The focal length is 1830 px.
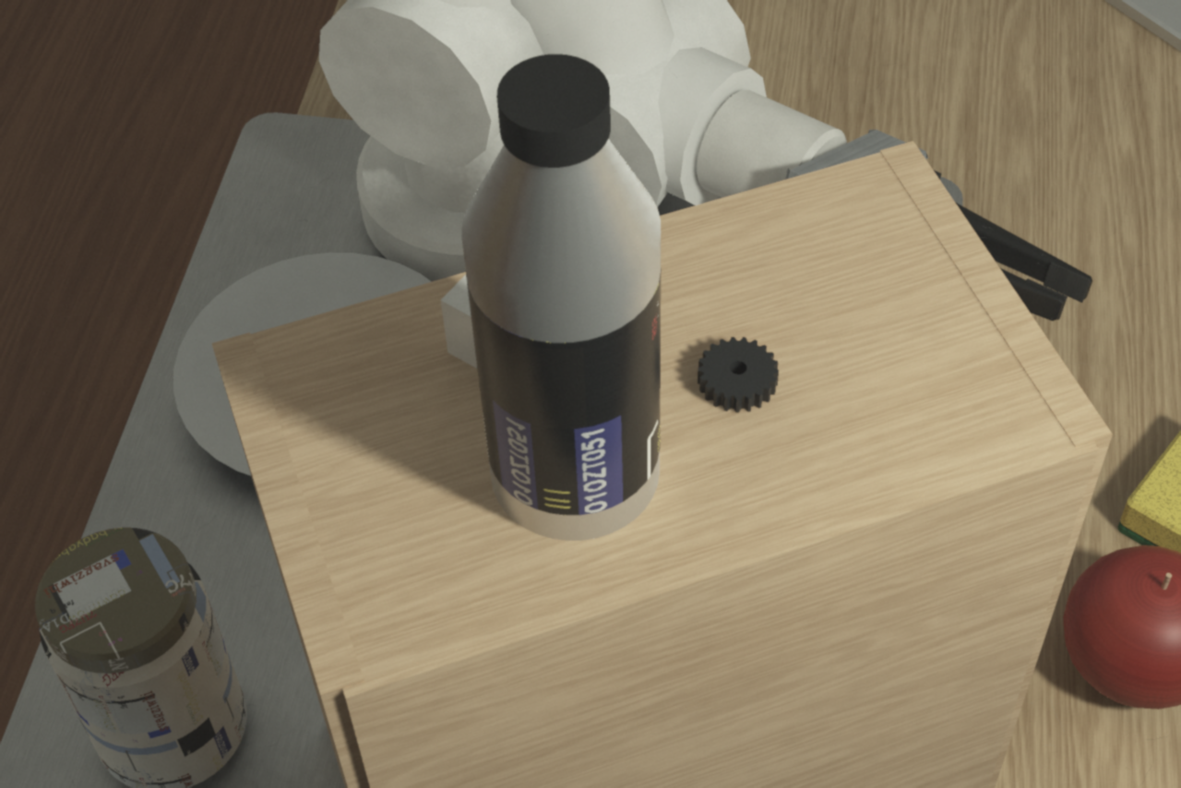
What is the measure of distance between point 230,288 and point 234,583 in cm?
18.7

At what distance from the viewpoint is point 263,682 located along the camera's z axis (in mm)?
901

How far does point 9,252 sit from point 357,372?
1.736 m

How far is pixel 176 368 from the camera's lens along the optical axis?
39.44 inches

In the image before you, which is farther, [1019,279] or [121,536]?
[1019,279]

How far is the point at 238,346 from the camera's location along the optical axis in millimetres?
656

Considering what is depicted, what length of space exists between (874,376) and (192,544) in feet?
1.457

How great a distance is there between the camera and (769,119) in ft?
3.184

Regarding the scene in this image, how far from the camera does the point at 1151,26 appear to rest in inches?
46.06

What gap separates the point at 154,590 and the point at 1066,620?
0.421 metres

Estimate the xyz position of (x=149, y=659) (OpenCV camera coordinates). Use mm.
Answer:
(-187, 112, 777)

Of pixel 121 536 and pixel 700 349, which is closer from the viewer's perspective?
pixel 700 349

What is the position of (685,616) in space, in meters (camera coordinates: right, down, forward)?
(0.032, 0.074, 0.606)

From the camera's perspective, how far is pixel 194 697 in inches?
32.02

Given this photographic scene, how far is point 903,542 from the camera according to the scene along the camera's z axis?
62.0 centimetres

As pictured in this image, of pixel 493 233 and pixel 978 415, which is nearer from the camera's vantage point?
pixel 493 233

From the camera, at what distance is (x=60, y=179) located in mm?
2331
